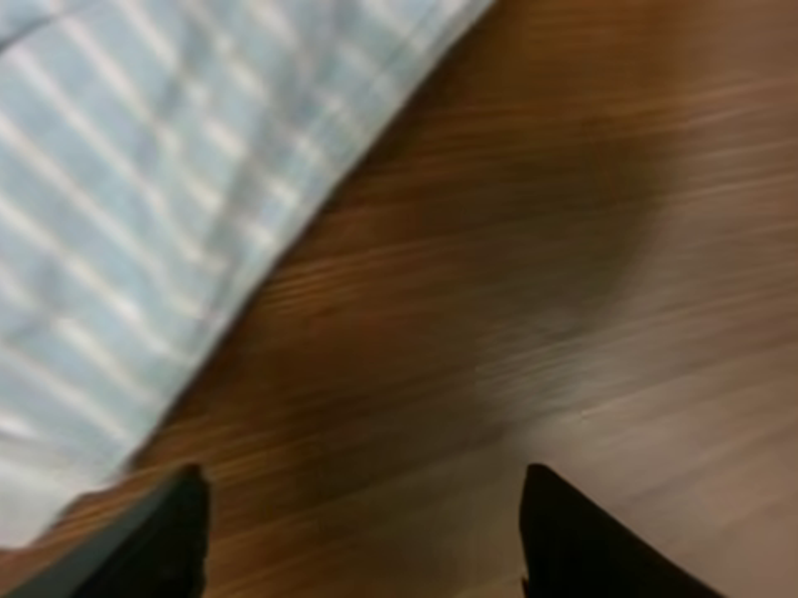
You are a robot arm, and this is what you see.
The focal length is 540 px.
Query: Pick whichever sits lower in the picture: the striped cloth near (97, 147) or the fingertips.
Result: the fingertips
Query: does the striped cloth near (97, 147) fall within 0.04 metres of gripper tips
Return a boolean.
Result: false
